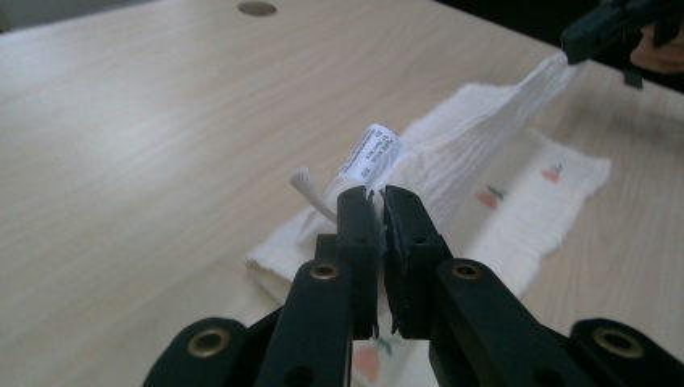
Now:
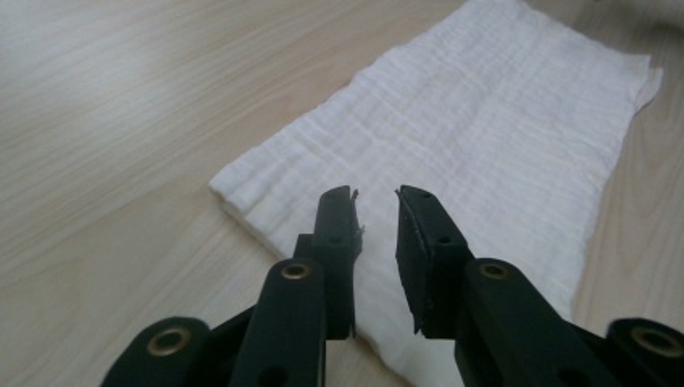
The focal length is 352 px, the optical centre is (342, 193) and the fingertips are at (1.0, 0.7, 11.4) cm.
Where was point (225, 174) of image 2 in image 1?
[259, 248]
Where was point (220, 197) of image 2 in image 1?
[255, 267]
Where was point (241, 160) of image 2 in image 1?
[271, 237]
